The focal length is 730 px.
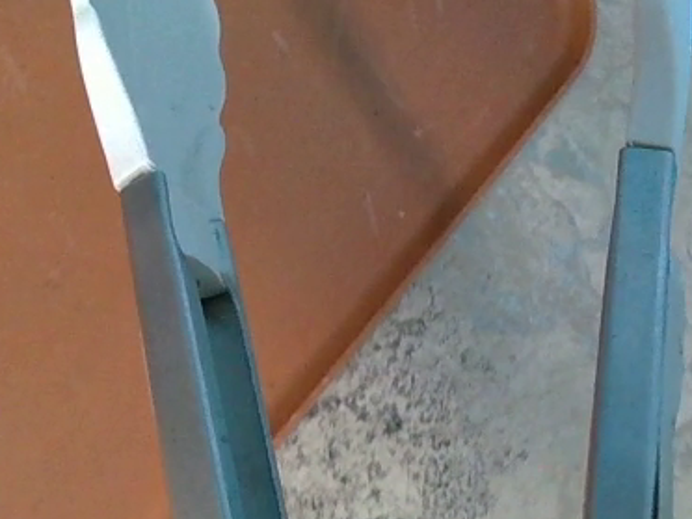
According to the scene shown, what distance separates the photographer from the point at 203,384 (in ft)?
0.27

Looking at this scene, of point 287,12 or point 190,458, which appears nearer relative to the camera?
point 190,458

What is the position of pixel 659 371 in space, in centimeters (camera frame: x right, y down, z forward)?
(3.4, 1.2, 7.6)

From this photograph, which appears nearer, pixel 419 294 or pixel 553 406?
pixel 419 294

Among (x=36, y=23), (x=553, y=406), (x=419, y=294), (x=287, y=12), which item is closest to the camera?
(x=36, y=23)

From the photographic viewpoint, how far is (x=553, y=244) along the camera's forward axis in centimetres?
28.5

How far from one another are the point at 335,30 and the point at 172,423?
183 mm

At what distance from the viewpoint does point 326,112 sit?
238 millimetres

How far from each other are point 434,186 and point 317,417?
88 millimetres

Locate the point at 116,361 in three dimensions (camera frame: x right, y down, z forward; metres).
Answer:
(-0.062, 0.028, 0.205)

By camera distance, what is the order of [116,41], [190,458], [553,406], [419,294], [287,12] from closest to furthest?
[190,458] < [116,41] < [287,12] < [419,294] < [553,406]

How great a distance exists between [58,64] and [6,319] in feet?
0.22

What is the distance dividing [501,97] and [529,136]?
0.060 feet

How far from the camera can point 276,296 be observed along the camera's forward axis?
22.7 cm

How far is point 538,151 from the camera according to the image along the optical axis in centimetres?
28.3

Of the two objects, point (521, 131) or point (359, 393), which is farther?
point (521, 131)

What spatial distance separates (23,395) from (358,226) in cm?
10.9

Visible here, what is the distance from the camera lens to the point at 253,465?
86 mm

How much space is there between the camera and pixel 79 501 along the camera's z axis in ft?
0.65

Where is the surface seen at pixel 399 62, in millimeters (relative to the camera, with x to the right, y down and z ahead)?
(18, -66, 250)

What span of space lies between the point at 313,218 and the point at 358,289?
0.089 ft

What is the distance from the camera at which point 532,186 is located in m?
0.28

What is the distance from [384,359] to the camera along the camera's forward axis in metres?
0.25
